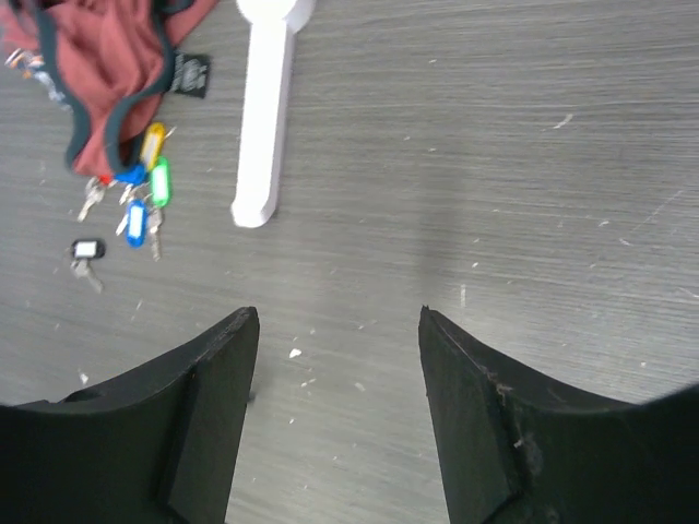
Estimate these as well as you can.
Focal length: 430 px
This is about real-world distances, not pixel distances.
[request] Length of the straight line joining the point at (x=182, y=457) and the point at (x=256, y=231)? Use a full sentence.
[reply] The segment joining the point at (x=182, y=457) and the point at (x=256, y=231) has a length of 31.3 cm.
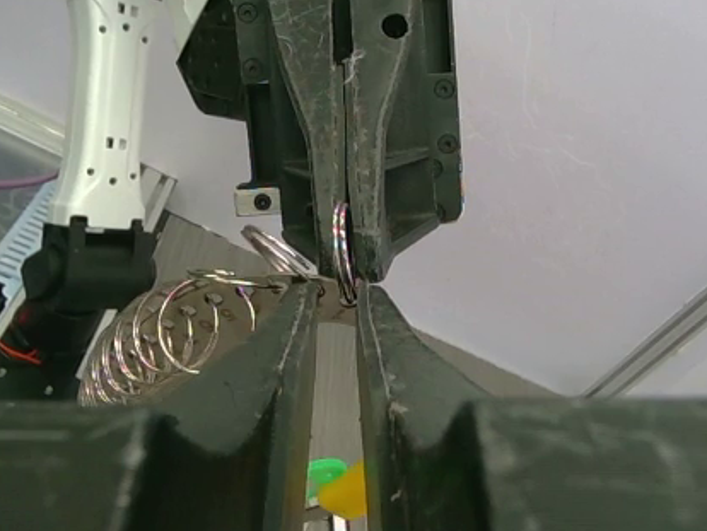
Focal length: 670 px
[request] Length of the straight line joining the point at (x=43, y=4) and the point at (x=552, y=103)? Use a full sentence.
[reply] The segment joining the point at (x=43, y=4) and the point at (x=552, y=103) has a length of 59.5 cm.
